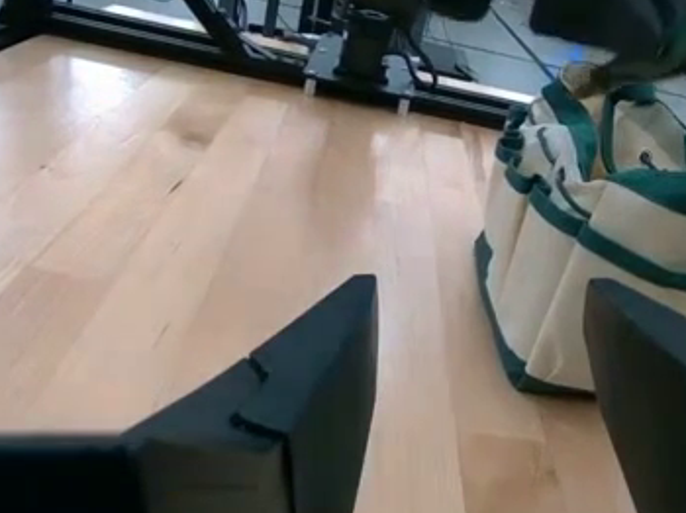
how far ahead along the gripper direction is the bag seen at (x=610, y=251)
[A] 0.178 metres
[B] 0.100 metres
A
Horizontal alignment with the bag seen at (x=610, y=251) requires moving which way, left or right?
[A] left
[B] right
B
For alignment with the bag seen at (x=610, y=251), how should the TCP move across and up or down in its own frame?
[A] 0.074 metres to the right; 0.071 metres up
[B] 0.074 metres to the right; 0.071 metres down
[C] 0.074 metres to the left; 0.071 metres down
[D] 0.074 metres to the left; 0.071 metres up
B
